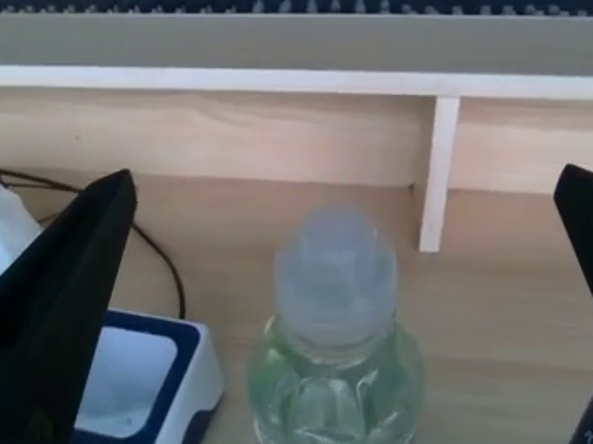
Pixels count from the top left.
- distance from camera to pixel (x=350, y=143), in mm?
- around 564 mm
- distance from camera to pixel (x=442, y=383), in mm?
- around 391 mm
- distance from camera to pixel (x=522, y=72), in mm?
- around 346 mm
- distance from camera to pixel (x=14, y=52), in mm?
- around 414 mm
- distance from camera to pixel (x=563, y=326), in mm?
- around 425 mm
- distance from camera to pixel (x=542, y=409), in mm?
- around 370 mm
